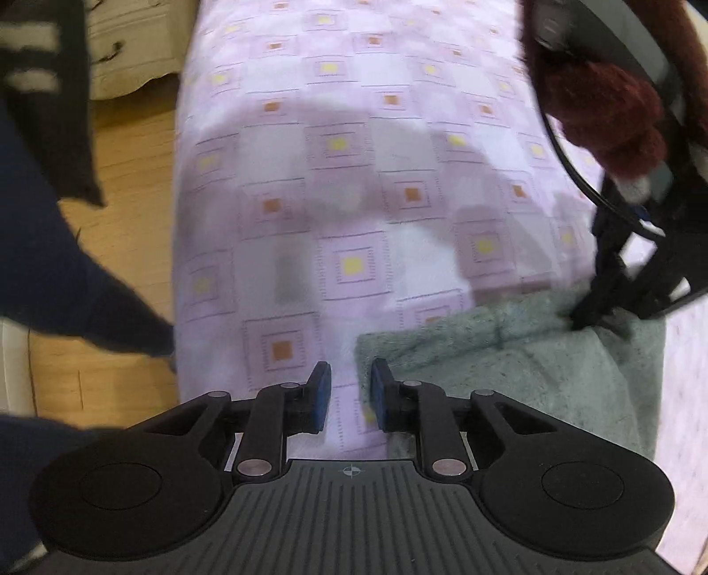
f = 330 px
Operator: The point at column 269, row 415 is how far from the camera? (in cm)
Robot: 7.8
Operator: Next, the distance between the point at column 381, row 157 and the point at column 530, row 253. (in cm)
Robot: 12.9
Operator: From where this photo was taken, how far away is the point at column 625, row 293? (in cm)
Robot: 18.3
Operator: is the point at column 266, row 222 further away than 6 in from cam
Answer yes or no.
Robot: yes
